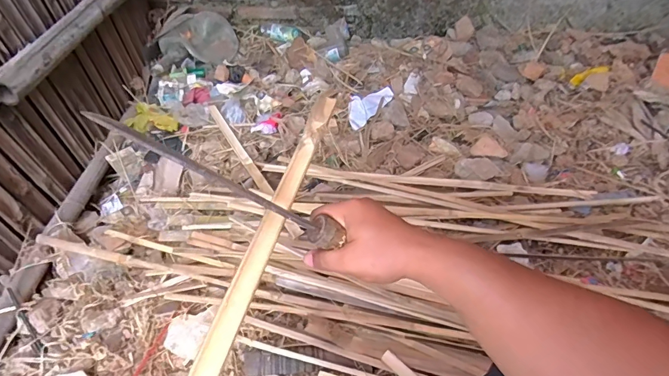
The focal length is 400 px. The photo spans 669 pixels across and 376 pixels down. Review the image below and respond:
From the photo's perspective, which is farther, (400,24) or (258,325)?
(400,24)

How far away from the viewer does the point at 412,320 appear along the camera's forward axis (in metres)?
0.744

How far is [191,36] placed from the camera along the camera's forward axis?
1.362 metres

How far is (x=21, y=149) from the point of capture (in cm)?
86.3

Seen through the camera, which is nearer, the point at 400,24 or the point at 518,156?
the point at 518,156

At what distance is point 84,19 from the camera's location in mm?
969

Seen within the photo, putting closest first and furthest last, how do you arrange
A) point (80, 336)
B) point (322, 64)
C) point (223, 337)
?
point (223, 337)
point (80, 336)
point (322, 64)

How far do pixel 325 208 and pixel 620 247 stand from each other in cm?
72.4

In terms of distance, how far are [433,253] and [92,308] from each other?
745 millimetres

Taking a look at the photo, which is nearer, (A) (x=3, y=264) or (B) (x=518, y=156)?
(A) (x=3, y=264)

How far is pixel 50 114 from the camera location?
94.4cm

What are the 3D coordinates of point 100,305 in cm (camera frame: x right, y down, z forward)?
(-47.0, 23.6, 80.7)

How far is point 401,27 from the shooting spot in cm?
142.3

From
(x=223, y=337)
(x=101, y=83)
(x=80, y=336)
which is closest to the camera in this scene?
(x=223, y=337)

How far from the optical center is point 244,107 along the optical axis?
1194mm

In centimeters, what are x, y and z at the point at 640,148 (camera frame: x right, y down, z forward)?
(76.4, -9.9, 100.2)

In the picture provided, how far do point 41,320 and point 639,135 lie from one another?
4.620 feet

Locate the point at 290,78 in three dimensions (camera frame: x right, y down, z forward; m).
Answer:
(-0.142, -0.355, 1.300)

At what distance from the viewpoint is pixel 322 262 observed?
39.6 cm

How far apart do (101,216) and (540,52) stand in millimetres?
1398

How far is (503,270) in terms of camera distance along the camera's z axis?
0.333 metres

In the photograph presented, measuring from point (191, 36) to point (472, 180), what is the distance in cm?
103.7

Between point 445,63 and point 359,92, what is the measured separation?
0.315 m
